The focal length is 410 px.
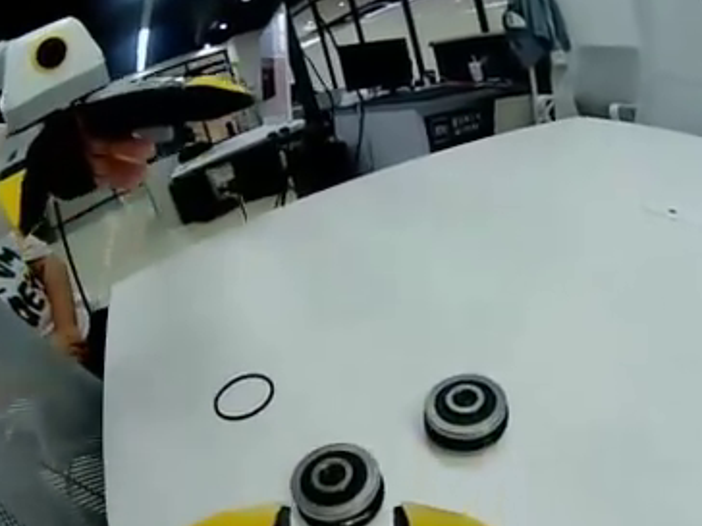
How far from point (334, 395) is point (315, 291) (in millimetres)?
142

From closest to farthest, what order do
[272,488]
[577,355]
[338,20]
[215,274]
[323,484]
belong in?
1. [323,484]
2. [272,488]
3. [577,355]
4. [215,274]
5. [338,20]

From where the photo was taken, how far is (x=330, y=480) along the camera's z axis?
0.161 meters

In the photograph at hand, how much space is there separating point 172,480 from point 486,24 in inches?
155.94

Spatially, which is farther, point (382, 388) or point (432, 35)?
point (432, 35)

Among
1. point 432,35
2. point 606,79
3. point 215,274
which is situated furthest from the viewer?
point 432,35

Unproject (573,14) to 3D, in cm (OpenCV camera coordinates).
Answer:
(133.1, -153.2, 184.5)

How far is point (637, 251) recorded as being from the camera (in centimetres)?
30.5

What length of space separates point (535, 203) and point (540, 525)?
0.385 meters

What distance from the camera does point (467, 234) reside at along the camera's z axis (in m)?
0.408

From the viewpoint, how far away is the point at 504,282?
312 millimetres

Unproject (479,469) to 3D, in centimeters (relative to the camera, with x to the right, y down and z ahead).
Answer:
(6.3, 9.6, 16.9)

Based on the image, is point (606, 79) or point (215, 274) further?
point (606, 79)

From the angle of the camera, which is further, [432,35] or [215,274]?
[432,35]

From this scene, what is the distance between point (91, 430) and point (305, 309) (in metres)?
0.212

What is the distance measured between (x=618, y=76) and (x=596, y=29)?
314mm

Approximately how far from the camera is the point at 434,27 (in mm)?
3637

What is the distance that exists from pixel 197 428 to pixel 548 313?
0.252 m

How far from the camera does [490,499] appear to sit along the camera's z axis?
0.500 feet

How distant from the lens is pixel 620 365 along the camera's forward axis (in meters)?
0.201

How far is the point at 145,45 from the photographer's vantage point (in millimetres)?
4176

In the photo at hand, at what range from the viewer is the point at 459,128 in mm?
2204

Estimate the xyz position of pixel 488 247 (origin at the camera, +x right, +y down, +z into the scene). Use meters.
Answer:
(0.130, -0.017, 0.371)
